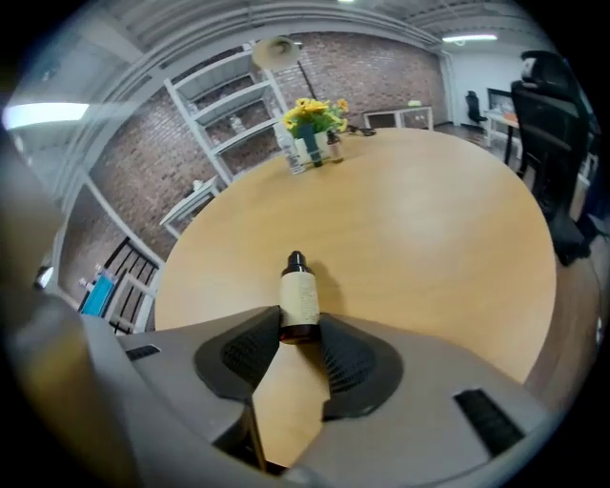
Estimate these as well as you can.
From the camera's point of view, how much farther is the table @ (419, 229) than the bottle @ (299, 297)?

0.028 meters

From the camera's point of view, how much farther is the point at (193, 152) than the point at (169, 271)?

1.289 meters

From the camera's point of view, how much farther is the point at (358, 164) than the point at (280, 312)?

0.200 meters

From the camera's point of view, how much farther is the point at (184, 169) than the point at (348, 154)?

1.291 meters

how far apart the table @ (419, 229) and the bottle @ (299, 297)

0.148 meters

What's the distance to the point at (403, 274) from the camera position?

0.111 meters

